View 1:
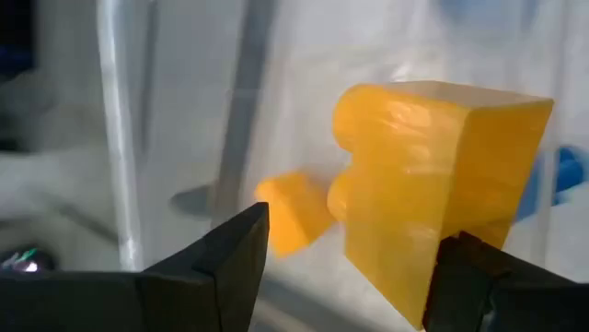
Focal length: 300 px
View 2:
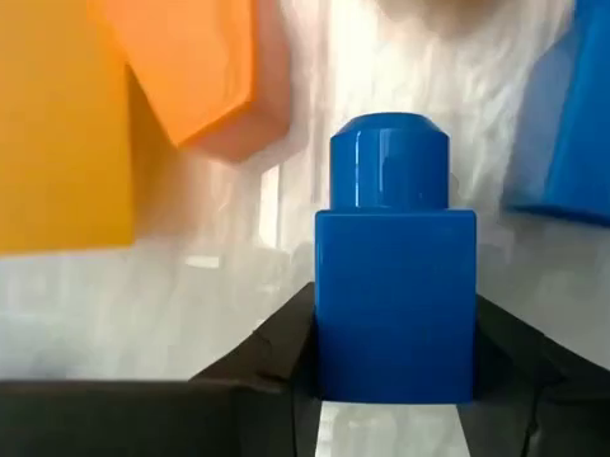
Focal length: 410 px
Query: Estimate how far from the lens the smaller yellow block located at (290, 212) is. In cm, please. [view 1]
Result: Roughly 23.0 centimetres.
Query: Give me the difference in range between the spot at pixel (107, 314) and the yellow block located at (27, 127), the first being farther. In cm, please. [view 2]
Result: Roughly 4.2 centimetres.
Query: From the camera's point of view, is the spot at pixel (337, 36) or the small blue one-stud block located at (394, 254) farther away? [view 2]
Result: The spot at pixel (337, 36).
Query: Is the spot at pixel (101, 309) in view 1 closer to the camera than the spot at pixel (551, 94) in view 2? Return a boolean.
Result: True
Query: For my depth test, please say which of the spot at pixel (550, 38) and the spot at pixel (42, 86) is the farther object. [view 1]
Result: The spot at pixel (42, 86).
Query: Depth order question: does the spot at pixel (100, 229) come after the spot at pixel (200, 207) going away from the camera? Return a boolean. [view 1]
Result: True
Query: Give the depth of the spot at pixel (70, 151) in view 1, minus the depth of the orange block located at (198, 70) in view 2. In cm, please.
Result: 188.8 centimetres.
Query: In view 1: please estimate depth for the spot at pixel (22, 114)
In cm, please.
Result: Roughly 218.1 centimetres.
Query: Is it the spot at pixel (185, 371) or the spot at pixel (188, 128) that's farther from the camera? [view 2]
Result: The spot at pixel (185, 371).
